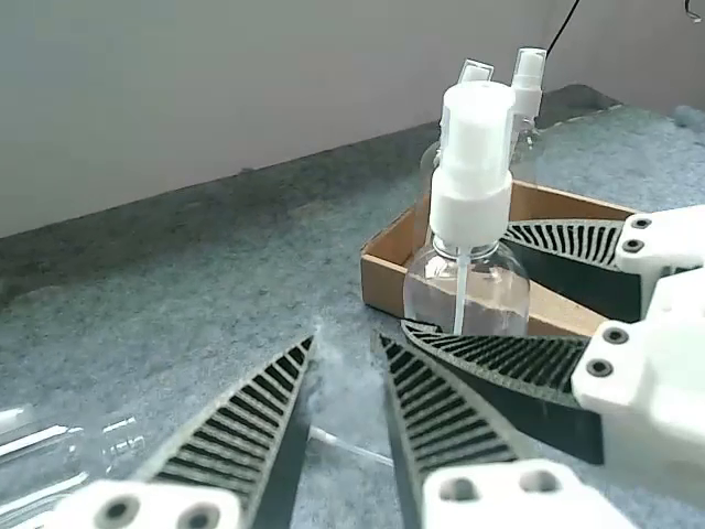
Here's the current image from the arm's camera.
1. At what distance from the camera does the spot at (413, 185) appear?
0.475 m
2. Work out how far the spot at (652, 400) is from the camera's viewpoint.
0.100 m
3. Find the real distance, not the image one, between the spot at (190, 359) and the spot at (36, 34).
0.265 m
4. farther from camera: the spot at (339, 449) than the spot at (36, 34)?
no
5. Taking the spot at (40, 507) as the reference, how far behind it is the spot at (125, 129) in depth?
0.194 m
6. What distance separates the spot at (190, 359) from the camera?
0.306 m
